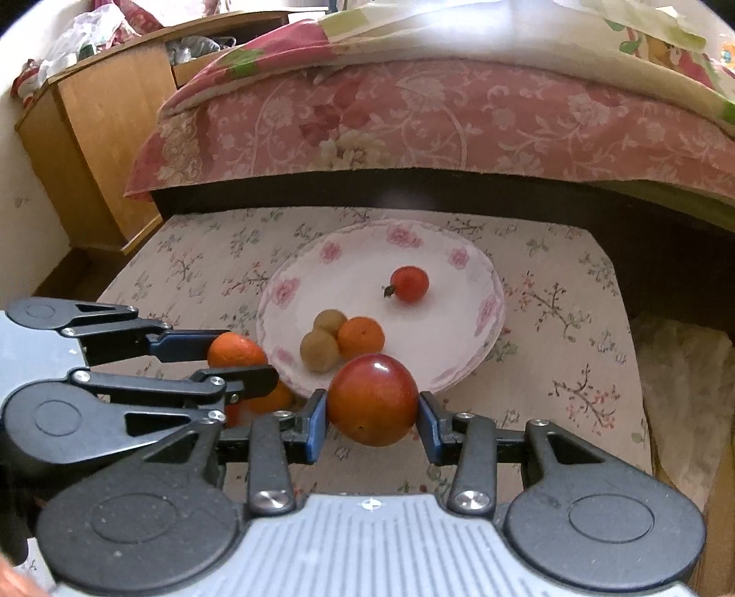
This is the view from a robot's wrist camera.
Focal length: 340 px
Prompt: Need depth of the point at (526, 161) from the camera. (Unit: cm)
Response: Roughly 27.6 cm from the viewpoint.

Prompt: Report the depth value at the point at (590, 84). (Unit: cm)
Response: Approximately 21.9 cm.

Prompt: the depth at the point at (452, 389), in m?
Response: 0.225 m or so.

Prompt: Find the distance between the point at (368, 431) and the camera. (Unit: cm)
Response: Somewhere near 12.6 cm.

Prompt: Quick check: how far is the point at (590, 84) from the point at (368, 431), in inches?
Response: Around 14.0 in, point to point.

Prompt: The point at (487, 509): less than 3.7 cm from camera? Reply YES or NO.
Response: NO

